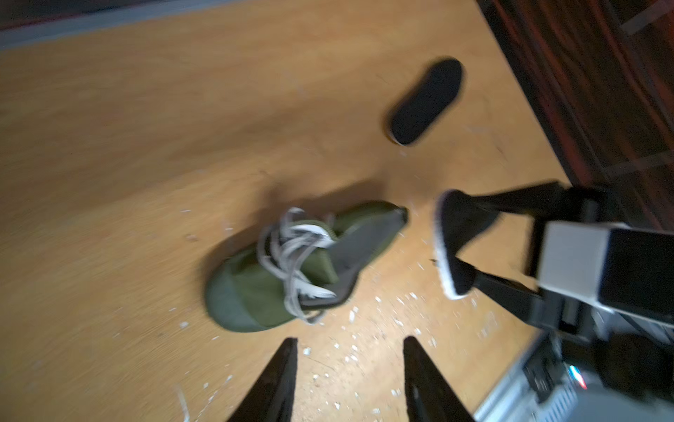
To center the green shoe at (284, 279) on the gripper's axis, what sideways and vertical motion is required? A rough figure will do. Left 2 inches and down 3 inches.
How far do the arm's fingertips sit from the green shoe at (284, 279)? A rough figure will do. Roughly 6 inches.
